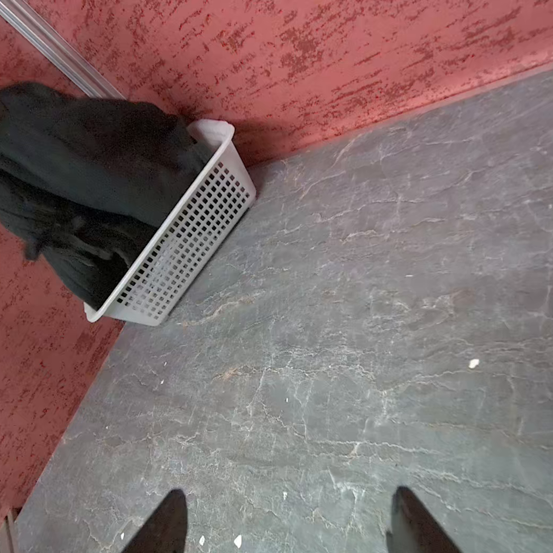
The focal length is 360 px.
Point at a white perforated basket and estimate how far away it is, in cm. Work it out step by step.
Location: (205, 214)
Endpoints: (129, 321), (232, 144)
Apparent size = sqrt((232 - 129)^2 + (321 - 144)^2) = 205 px
Physical size: about 29.7 cm
Distance from the camera = focal length * physical size / apparent size = 360 * 29.7 / 205 = 52.2 cm
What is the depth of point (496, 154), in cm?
32.7
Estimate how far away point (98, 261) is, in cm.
54.2
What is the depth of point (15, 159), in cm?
44.4
